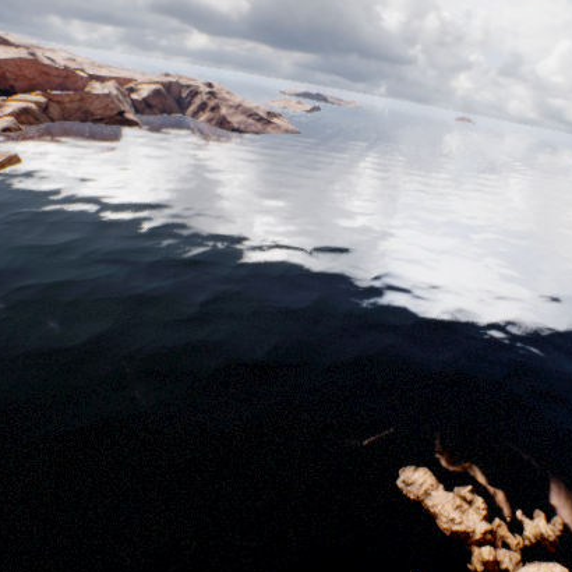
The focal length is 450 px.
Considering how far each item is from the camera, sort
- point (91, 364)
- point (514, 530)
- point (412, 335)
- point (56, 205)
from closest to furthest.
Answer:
1. point (514, 530)
2. point (91, 364)
3. point (412, 335)
4. point (56, 205)

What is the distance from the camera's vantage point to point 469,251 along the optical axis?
64944mm

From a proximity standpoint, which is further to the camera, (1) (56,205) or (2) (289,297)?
(1) (56,205)

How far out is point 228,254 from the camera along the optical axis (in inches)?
2137

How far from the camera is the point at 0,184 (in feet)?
220

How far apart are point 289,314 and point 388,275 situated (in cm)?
1672

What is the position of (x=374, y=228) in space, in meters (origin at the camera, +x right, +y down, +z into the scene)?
(14.24, -9.22, 69.66)

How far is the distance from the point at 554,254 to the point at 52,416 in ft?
234

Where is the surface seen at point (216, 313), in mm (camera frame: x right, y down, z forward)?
(-6132, 2483, 42241)

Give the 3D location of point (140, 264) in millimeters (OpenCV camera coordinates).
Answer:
(-15098, -2314, 49559)

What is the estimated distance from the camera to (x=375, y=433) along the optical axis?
30.2 meters

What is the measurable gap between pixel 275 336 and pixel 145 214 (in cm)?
3298

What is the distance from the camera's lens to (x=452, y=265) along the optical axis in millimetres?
59110

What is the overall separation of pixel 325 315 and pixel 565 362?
23688mm

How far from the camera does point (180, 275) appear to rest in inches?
1899

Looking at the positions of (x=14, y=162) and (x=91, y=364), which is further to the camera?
(x=14, y=162)

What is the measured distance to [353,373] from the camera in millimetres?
35881

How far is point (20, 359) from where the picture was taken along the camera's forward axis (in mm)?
34262

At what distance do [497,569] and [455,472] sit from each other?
21.6 feet

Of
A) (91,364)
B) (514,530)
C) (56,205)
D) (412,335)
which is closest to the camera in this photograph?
(514,530)

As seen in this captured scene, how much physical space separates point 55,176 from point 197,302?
145ft

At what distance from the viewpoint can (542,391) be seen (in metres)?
35.8

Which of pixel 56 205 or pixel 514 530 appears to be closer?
pixel 514 530
